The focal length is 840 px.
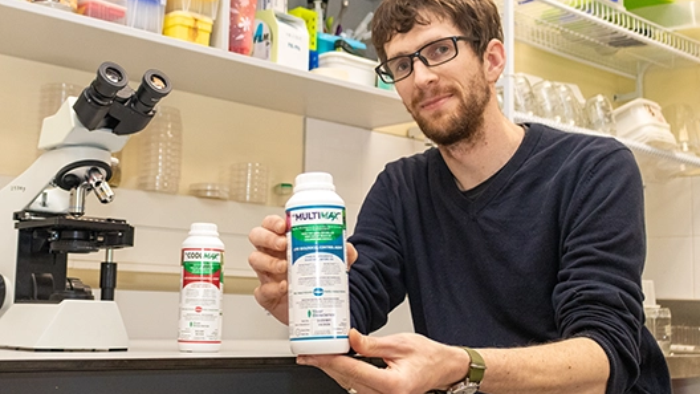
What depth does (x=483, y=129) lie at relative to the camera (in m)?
1.48

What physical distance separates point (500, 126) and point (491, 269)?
0.86 ft

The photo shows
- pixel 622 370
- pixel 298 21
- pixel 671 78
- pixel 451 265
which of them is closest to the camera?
pixel 622 370

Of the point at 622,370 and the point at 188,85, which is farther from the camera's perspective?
the point at 188,85

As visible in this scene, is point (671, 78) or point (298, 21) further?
point (671, 78)

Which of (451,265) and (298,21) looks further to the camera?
(298,21)

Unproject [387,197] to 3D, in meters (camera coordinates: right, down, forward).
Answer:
(0.07, 0.00, 1.61)

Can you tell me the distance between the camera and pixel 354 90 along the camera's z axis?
1.97 m

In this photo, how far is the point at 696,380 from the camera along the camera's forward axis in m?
1.96

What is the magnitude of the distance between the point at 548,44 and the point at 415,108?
1.41 meters

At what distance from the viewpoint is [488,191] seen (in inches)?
57.6

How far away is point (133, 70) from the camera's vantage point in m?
1.85

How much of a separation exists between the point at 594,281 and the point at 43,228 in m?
0.83

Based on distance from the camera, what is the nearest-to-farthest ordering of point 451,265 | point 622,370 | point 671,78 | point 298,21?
point 622,370 → point 451,265 → point 298,21 → point 671,78

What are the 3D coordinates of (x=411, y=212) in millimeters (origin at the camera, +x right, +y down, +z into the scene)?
(114, 29, 1558)

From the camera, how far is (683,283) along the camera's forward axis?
284 centimetres

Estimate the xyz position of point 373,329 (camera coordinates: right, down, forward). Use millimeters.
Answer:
(41, 237, 1510)

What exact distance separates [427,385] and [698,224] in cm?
213

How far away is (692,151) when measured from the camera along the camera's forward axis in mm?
2846

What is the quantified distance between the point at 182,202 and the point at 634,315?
1.07 meters

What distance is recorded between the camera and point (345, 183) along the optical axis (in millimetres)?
2283

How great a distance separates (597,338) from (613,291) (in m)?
0.08

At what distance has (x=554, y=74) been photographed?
2.87m
